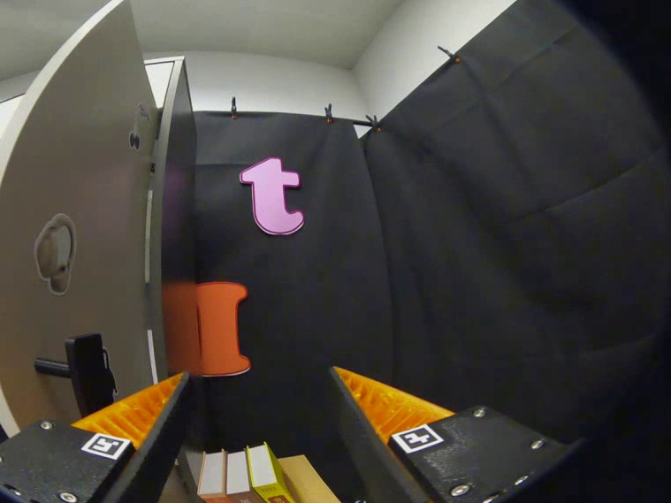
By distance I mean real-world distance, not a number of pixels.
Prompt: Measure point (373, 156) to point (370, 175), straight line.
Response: 10.2cm

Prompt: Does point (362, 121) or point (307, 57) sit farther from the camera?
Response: point (307, 57)

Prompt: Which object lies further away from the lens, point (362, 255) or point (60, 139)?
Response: point (362, 255)

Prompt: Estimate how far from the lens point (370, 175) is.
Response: 104.4cm

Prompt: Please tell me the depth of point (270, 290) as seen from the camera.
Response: 78.0cm

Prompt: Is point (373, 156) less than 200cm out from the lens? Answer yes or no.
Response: yes

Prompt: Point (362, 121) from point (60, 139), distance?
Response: 121.4cm

